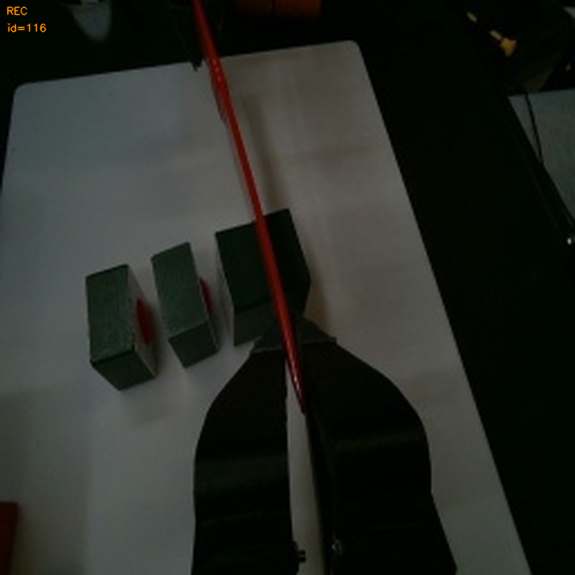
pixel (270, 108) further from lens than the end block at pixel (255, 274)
Yes
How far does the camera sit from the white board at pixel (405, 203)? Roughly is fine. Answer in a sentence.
The camera sees the white board at pixel (405, 203) at a depth of 0.22m.
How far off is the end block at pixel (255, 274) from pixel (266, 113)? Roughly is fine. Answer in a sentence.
Measured in 3D, the distance from pixel (266, 113) to the end block at pixel (255, 274) is 0.12m.
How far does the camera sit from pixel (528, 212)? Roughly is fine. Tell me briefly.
The image puts pixel (528, 212) at a depth of 0.22m.
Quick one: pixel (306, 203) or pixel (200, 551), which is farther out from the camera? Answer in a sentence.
Comparing pixel (200, 551) with pixel (306, 203), the object at greater depth is pixel (306, 203).
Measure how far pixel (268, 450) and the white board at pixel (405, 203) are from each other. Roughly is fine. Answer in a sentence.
Going straight from pixel (268, 450) to the white board at pixel (405, 203) covers 0.18m.
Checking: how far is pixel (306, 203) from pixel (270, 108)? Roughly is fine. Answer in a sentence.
The actual distance between pixel (306, 203) and pixel (270, 108) is close to 0.06m.
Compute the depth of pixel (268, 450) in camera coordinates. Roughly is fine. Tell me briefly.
Judging by eye, pixel (268, 450) is 0.07m from the camera.
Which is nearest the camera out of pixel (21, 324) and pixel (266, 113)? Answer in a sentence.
Of pixel (21, 324) and pixel (266, 113), the camera is closer to pixel (21, 324).
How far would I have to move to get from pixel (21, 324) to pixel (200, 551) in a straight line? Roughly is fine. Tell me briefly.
Measured point to point, pixel (21, 324) and pixel (200, 551) are 0.17m apart.
